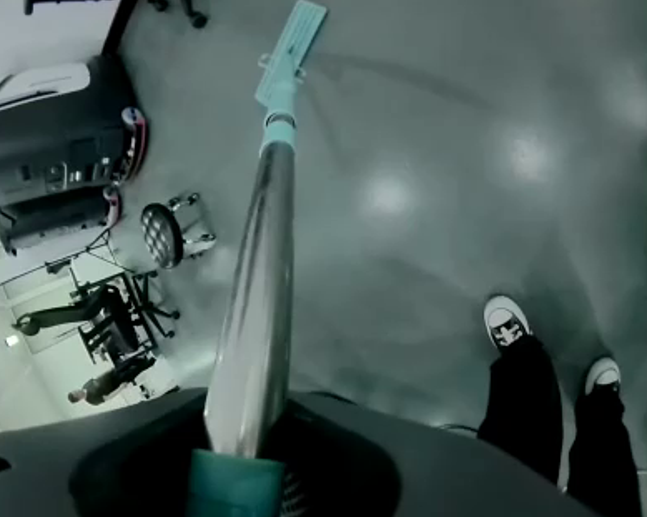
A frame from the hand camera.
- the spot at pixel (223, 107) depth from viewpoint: 839 mm.
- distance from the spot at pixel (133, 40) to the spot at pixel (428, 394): 2268 mm.
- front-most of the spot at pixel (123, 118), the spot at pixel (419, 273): The spot at pixel (419, 273).
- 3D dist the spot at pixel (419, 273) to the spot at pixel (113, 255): 2885 mm.
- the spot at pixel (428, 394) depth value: 866 mm.
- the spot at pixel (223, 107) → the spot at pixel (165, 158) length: 539 mm.
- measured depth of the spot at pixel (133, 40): 895 mm.
